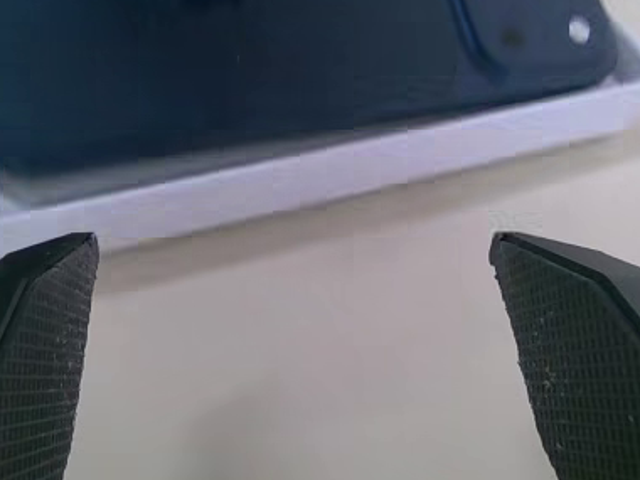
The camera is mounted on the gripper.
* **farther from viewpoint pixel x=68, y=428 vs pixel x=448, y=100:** Pixel x=448, y=100.
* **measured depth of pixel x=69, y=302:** 8.4 centimetres.
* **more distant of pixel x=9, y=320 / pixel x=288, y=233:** Pixel x=288, y=233.
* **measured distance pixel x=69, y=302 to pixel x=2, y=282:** 1.3 centimetres.
